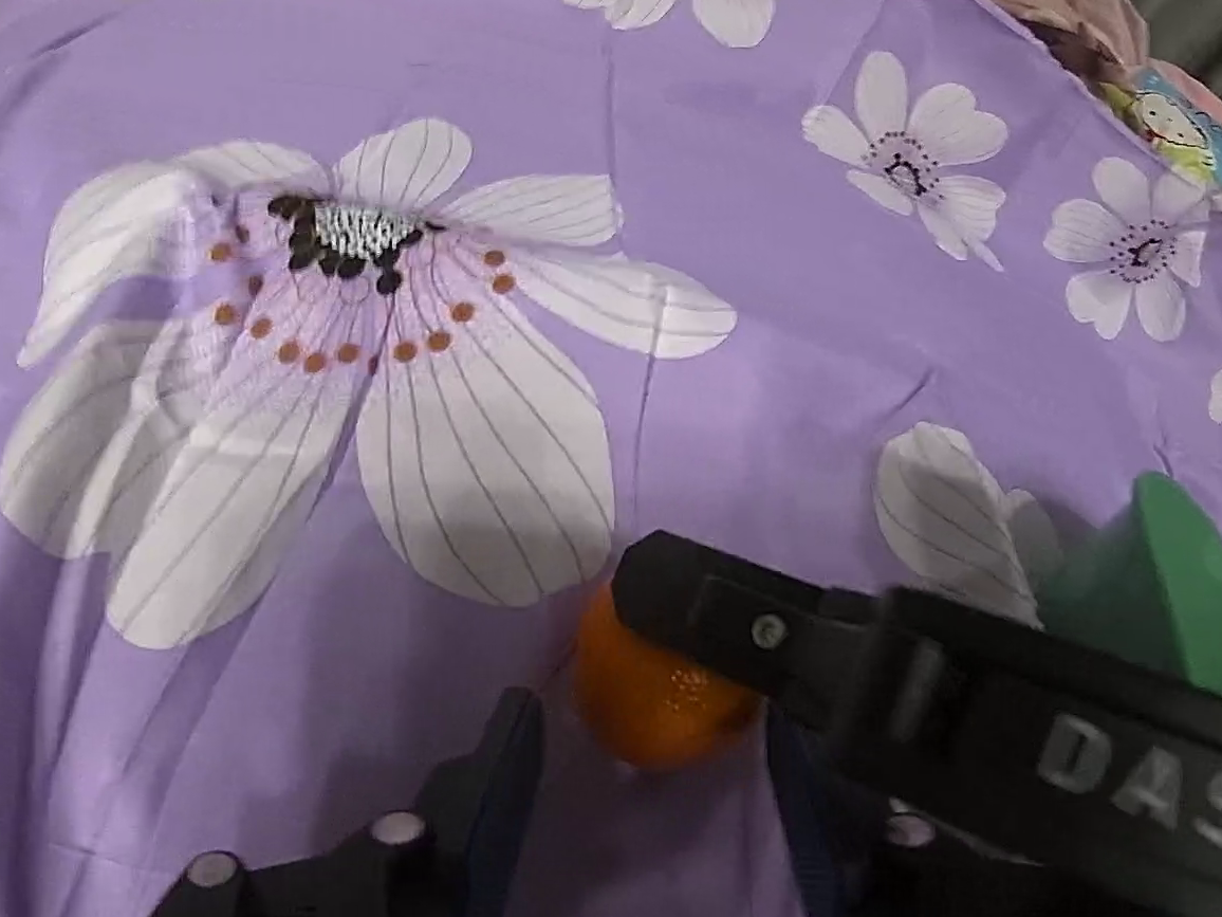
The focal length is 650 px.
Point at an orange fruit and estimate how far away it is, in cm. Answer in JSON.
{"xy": [653, 709], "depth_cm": 11.2}
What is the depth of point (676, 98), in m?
0.36
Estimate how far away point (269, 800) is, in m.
0.10
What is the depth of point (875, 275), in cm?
31.2
